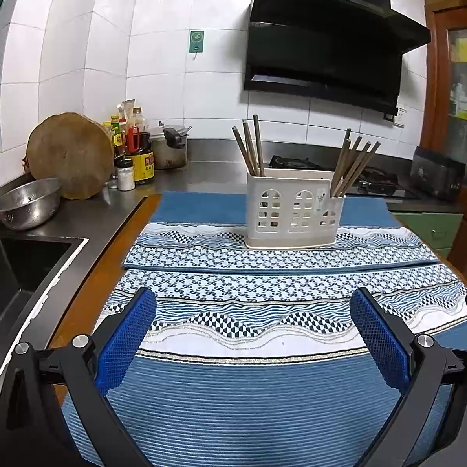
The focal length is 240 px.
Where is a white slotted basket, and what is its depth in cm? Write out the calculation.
Pixel: (290, 209)
Edges: (294, 248), (295, 169)
Apparent span = √((295 − 294)² + (248 − 169)²) = 79 px
Actual span ≈ 15.7 cm
Depth = focal length × actual span ÷ apparent span = 240 × 15.7 ÷ 79 = 47.7 cm
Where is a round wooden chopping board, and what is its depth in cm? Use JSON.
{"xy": [70, 148], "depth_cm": 60.1}
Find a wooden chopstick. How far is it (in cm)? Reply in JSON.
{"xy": [238, 138], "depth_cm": 36.2}
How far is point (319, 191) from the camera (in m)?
0.429
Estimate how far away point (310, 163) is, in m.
1.075
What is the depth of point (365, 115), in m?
1.211
